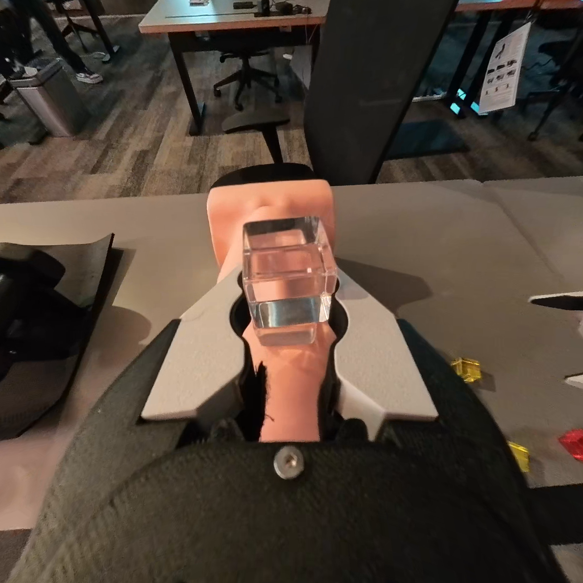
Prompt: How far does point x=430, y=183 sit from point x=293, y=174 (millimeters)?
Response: 564

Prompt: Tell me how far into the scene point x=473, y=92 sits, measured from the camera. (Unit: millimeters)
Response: 2191

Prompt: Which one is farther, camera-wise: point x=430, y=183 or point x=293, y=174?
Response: point x=293, y=174

